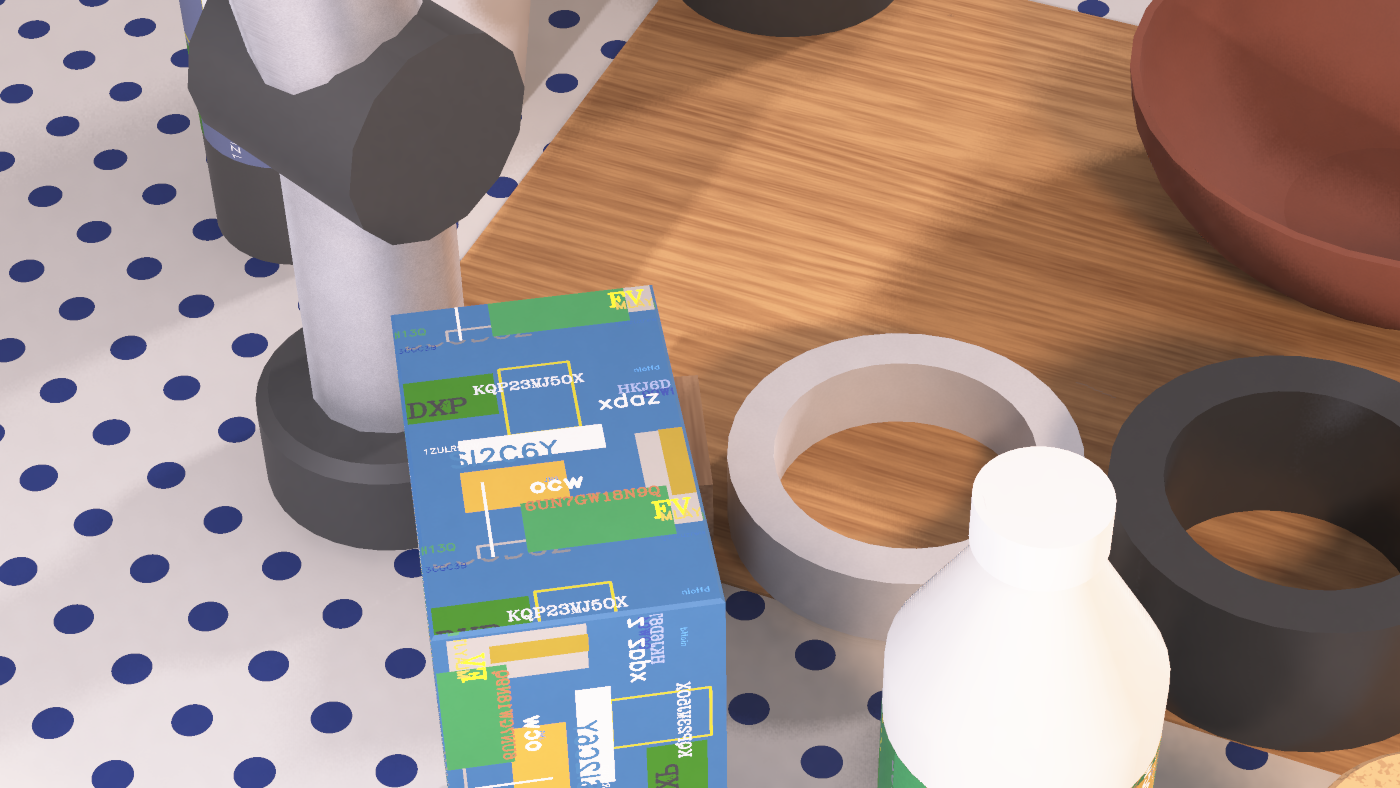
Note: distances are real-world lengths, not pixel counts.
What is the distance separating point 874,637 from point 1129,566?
7.7cm

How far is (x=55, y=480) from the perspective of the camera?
821 millimetres

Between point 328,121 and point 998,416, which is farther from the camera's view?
point 998,416

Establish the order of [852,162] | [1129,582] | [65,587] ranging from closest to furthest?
[1129,582] < [65,587] < [852,162]

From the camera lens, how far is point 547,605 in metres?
0.56

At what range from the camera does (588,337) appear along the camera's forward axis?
2.012ft

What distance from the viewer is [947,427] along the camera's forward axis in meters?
0.83

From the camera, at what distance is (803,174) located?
921 mm

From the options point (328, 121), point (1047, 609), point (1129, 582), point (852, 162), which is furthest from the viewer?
point (852, 162)

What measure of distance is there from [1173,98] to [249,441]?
320 millimetres

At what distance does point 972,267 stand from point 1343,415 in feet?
0.51

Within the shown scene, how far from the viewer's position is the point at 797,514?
77.2cm

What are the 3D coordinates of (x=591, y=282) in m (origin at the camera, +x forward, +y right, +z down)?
(0.882, -0.035, -0.036)

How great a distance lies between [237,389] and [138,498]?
0.173ft

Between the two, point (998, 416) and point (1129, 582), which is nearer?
point (1129, 582)

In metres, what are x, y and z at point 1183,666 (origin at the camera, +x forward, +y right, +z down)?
(0.734, 0.129, 0.073)

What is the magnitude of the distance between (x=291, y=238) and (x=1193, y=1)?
0.33m

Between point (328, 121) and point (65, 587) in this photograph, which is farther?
point (65, 587)

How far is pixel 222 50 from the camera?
0.71m

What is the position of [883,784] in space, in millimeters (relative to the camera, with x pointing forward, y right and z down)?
(629, 42, 90)

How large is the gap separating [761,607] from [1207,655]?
129mm

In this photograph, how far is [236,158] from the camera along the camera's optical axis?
86.7cm

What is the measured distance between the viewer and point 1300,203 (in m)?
0.90
